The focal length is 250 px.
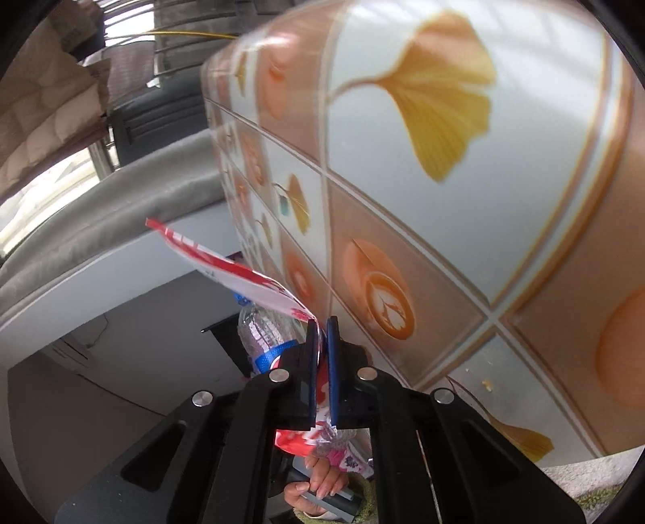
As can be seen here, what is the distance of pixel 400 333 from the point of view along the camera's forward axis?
11.9 cm

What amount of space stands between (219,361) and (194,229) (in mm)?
2370

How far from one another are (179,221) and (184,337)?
178.6cm

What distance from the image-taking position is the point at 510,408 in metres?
0.061

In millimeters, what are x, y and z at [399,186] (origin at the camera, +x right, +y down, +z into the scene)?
(26, -26, 77)

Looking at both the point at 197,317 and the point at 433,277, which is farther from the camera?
the point at 197,317

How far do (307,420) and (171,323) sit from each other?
2.434 metres

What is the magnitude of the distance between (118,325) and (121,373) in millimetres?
888

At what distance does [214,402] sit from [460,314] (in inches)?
3.38

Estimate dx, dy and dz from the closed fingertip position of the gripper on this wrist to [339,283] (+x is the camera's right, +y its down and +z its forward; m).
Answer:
(0.012, -0.024, 0.038)

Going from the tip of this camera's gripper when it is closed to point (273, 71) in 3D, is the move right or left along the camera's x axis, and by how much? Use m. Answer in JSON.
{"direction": "left", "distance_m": 0.030}

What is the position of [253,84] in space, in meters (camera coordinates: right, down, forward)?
(-0.051, -0.138, 0.148)

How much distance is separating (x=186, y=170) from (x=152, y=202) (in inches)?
6.98

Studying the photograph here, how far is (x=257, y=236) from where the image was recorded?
37.2cm

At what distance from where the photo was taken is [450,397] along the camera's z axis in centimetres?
6.5

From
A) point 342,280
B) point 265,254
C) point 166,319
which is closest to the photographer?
point 342,280

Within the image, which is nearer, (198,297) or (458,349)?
(458,349)

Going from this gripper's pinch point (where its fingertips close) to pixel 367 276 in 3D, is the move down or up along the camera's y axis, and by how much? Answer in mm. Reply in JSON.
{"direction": "up", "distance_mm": 31}

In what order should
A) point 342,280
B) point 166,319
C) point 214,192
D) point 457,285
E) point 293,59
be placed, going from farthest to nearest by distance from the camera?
point 166,319 → point 214,192 → point 342,280 → point 293,59 → point 457,285

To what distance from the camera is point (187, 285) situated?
6.124 ft

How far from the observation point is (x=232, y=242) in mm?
1134

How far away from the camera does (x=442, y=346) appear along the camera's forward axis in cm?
9.1

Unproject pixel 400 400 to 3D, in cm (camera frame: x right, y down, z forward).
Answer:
(2.4, 4.2, 6.5)

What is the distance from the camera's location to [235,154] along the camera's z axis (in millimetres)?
315

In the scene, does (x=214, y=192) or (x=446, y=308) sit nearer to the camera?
(x=446, y=308)

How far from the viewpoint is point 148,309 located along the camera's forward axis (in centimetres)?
175.5

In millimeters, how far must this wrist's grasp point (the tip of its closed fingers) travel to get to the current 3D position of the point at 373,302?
33
